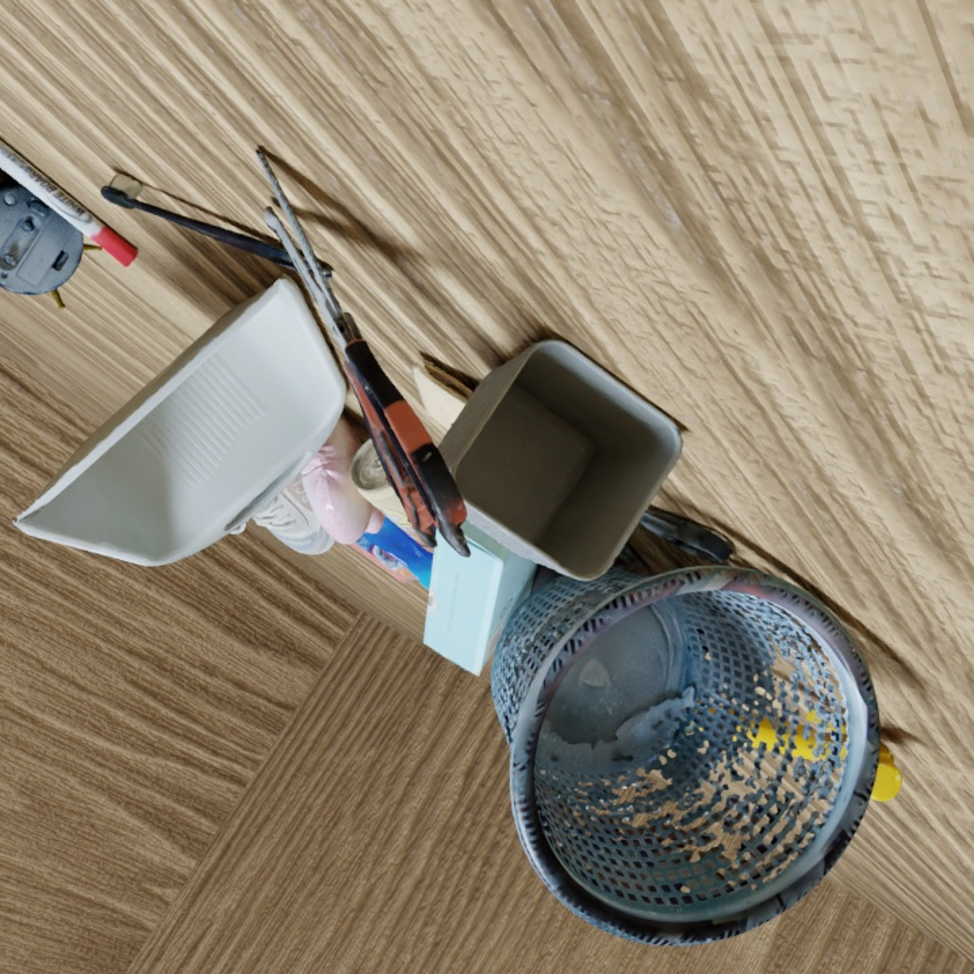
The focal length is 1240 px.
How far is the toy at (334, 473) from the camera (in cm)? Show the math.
Edge pixels: (343, 416), (376, 530)
Physical size across the line of sight: about 10.2 cm
Apparent size = sqrt((376 - 343)^2 + (530 - 416)^2) = 119 px
Distance = focal length * physical size / apparent size = 1240 * 10.2 / 119 = 106.3 cm
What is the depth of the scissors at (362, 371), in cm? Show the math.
Edge pixels: (257, 148), (462, 556)
Physical size across the line of sight: about 22.1 cm
Apparent size = sqrt((462 - 257)^2 + (556 - 148)^2) = 457 px
Distance = focal length * physical size / apparent size = 1240 * 22.1 / 457 = 60.0 cm
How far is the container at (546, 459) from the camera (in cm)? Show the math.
Edge pixels: (465, 402), (638, 525)
Physical size across the line of sight: about 10.8 cm
Apparent size = sqrt((638 - 465)^2 + (525 - 402)^2) = 212 px
Distance = focal length * physical size / apparent size = 1240 * 10.8 / 212 = 63.2 cm
